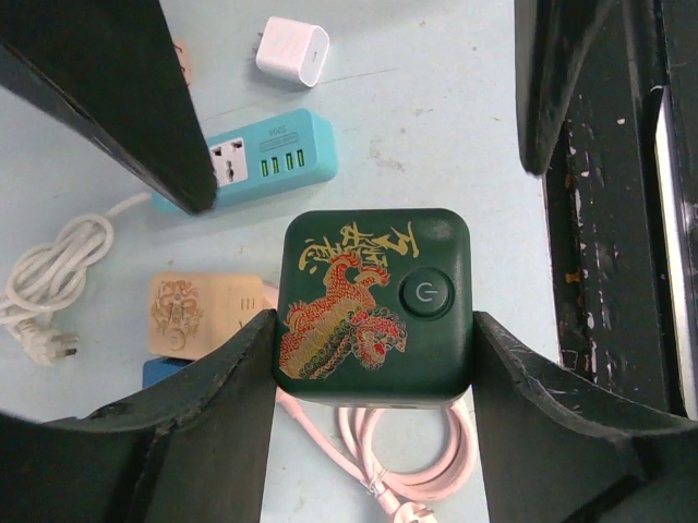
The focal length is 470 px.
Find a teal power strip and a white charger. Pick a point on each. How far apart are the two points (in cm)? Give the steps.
Teal power strip: pixel (275, 157), depth ~ 35.0 cm
White charger: pixel (295, 40), depth ~ 35.0 cm
Offset across the image ~ 8.9 cm
Depth offset = 35.0 - 35.0 = 0.0 cm
Total distance = sqrt(offset across the image**2 + depth offset**2) = sqrt(8.9**2 + 0.0**2) = 8.9 cm
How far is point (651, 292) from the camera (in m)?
0.29
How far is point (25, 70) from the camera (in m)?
0.09
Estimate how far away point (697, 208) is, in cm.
27.8
